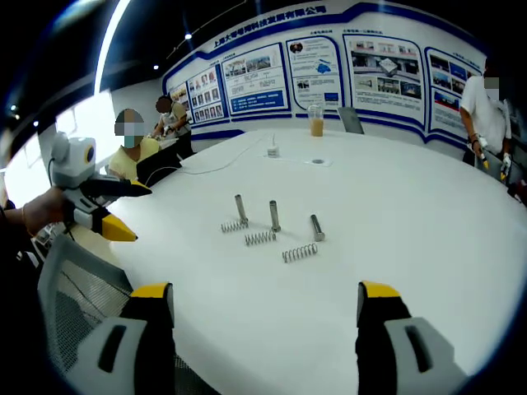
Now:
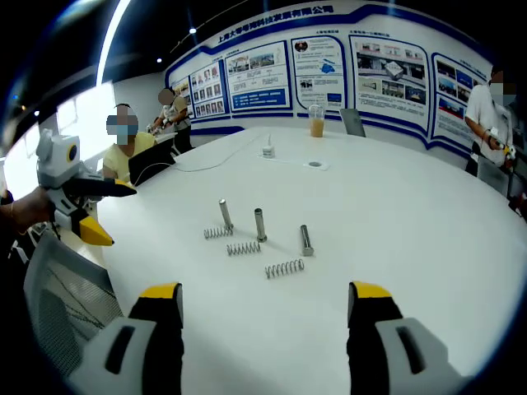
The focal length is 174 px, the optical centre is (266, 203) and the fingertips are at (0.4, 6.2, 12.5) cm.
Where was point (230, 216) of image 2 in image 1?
[245, 210]
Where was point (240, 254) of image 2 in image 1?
[257, 243]
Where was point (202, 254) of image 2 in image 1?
[220, 246]
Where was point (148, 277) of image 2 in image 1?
[168, 271]
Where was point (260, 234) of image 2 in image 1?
[274, 224]
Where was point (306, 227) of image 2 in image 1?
[316, 216]
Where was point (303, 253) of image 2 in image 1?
[315, 238]
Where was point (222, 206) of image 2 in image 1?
[237, 199]
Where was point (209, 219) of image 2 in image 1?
[225, 214]
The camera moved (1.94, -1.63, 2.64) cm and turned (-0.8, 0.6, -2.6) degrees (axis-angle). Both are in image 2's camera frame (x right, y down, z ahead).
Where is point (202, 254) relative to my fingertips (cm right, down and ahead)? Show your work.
Match in image 1: (220, 246)
Lens distortion: too large to triangulate
Depth ≈ 25.9 cm
Right of the camera ≈ -10.2 cm
Down from the camera ≈ 8.3 cm
Offset = (right, down, depth) − fingertips = (-10.2, 8.3, 25.9) − (0.4, 6.2, 12.5) = (-10.6, 2.1, 13.4) cm
Between the fingers? no
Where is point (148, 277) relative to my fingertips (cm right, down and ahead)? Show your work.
Match in image 1: (168, 271)
Lens distortion: too large to triangulate
Depth ≈ 21.6 cm
Right of the camera ≈ -19.2 cm
Down from the camera ≈ 12.1 cm
Offset = (right, down, depth) − fingertips = (-19.2, 12.1, 21.6) − (0.4, 6.2, 12.5) = (-19.6, 5.9, 9.1) cm
Between the fingers? no
